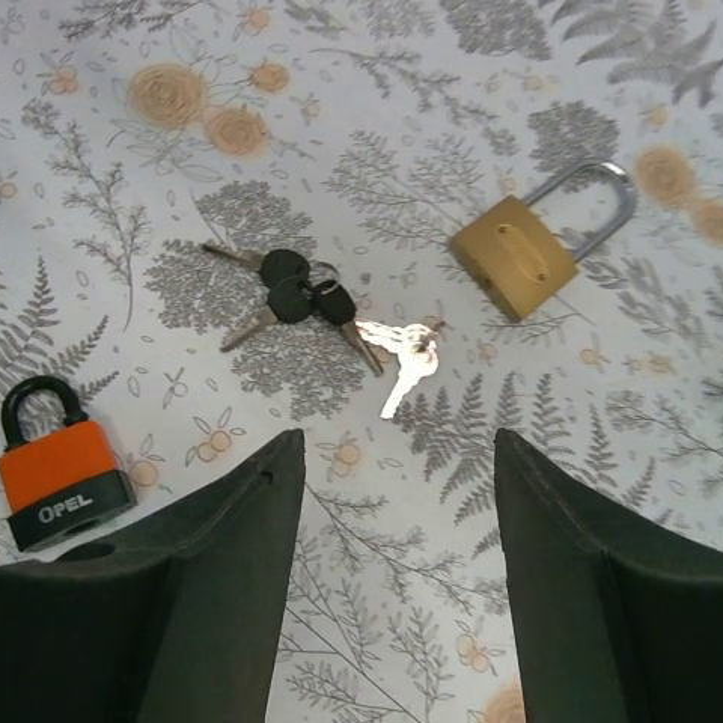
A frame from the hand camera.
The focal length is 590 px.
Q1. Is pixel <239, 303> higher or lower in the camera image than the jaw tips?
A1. Higher.

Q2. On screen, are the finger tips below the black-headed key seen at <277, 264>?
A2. Yes.

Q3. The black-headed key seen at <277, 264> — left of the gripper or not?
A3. Yes.

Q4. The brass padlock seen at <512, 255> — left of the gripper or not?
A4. No.

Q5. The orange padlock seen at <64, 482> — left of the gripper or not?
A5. Yes.

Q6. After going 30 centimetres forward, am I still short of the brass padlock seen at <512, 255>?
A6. No.

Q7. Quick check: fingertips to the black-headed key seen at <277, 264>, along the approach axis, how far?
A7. Roughly 14.8 centimetres.

